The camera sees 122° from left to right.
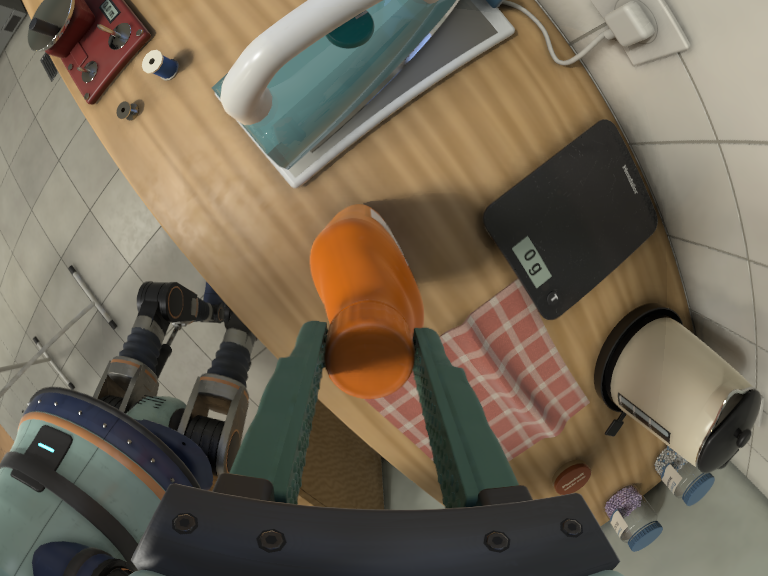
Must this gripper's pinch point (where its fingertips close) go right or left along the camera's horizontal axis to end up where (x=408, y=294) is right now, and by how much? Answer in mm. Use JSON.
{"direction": "right", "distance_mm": 22}

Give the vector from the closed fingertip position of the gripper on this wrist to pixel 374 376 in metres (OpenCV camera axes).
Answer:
(0.003, 0.013, -0.016)

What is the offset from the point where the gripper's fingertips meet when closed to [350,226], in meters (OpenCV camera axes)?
(-0.014, -0.063, 0.054)

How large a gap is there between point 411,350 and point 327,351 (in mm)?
35

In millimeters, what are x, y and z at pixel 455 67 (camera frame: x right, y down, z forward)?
(75, -232, 326)

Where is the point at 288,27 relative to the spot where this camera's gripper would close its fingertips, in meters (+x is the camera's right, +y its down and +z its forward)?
(-0.055, -0.192, 0.018)

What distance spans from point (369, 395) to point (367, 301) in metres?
0.042

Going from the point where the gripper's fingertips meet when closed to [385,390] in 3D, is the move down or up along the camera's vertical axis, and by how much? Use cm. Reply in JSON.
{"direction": "down", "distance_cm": 2.0}

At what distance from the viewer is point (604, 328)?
442mm

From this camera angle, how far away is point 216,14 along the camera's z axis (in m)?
0.302

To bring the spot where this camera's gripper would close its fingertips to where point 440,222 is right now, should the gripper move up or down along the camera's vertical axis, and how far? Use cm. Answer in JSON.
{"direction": "up", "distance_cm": 9.7}

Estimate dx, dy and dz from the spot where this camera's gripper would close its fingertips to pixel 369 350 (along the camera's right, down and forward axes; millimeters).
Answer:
(1, 1, -20)

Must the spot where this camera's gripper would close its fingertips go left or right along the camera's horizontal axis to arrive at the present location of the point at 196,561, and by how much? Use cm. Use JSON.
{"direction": "left", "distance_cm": 2.1}

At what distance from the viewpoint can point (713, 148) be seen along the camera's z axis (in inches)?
9.25

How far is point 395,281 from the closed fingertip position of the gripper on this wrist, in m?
0.045

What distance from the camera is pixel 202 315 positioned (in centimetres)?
109.8

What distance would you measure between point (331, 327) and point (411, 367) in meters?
0.039

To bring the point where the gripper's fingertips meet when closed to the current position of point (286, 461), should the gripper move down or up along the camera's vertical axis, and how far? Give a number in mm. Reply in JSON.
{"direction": "down", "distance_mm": 17}

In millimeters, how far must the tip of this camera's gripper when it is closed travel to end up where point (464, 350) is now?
291

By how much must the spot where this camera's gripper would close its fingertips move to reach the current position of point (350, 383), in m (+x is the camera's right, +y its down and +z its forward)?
(-0.008, 0.016, -0.016)
